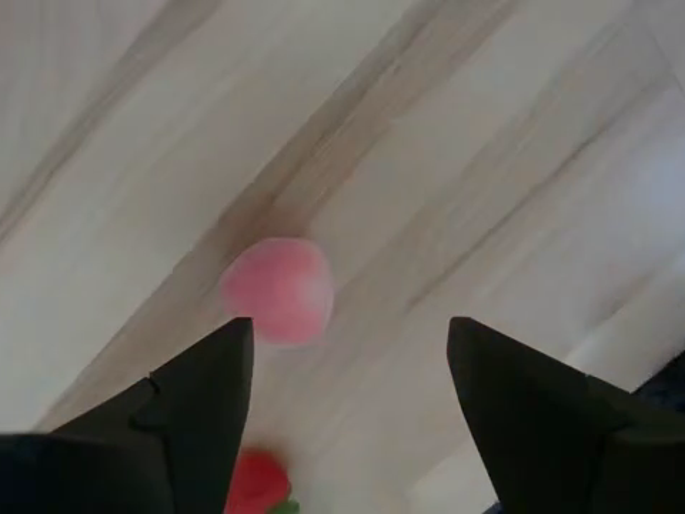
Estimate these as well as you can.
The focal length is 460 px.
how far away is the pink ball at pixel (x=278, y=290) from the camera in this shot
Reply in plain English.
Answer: The estimated depth of the pink ball at pixel (x=278, y=290) from the camera is 5.4in.
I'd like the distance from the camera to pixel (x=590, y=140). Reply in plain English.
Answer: The depth of pixel (x=590, y=140) is 5.9in.
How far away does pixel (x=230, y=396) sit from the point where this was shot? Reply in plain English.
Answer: In this image, the depth of pixel (x=230, y=396) is roughly 3.3in.
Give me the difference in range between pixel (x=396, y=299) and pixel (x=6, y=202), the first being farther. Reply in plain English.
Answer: The distance from the camera to pixel (x=396, y=299) exceeds that to pixel (x=6, y=202) by 1.4in.
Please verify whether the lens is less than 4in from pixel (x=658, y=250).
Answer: no
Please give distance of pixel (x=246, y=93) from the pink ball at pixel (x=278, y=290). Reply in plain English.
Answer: Between pixel (x=246, y=93) and the pink ball at pixel (x=278, y=290), the distance is 2.2in.
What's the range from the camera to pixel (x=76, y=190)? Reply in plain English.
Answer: Seen from the camera, pixel (x=76, y=190) lies at a depth of 4.9in.
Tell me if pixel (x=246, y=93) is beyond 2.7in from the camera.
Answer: yes
